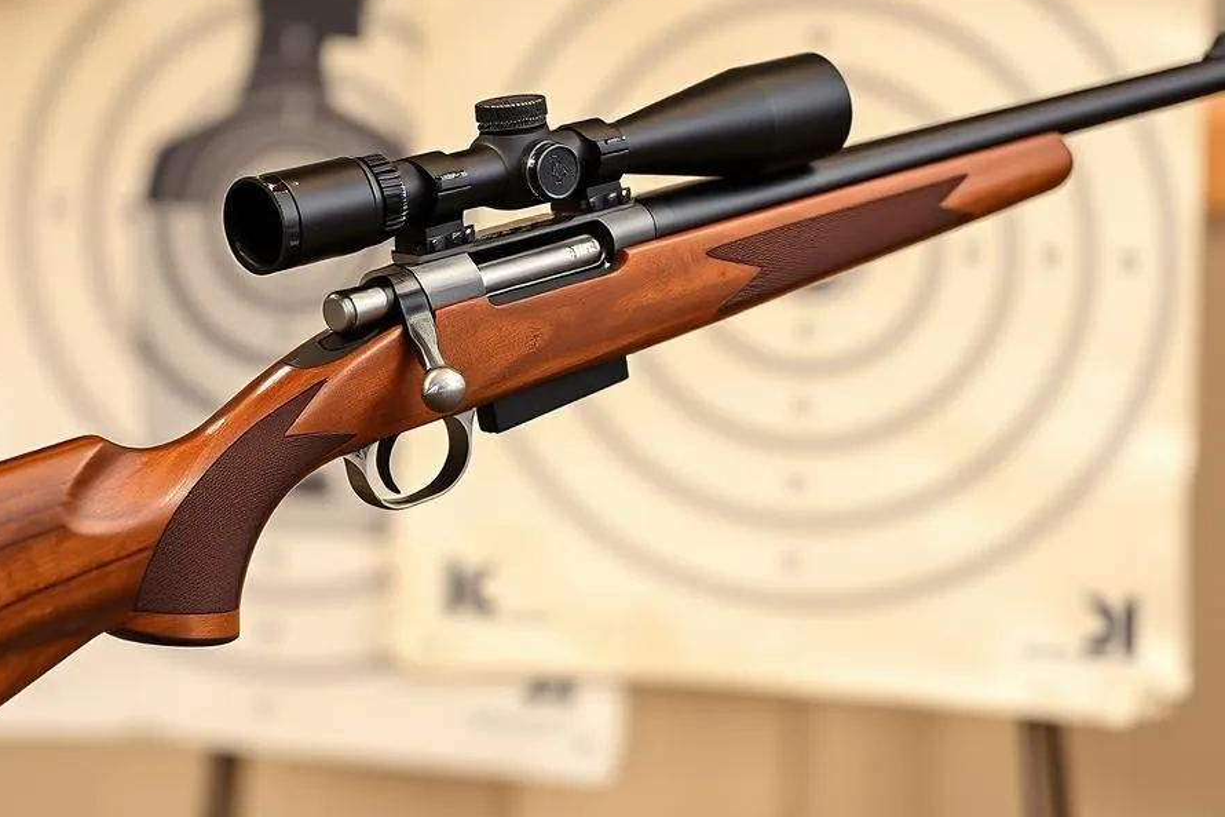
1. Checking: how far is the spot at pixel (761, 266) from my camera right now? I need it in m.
1.100 m
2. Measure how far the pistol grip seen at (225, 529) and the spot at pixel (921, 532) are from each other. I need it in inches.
25.6 in
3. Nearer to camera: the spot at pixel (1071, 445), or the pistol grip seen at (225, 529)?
the pistol grip seen at (225, 529)
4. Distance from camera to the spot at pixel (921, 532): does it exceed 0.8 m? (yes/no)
yes
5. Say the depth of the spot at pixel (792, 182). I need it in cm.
109.4 cm
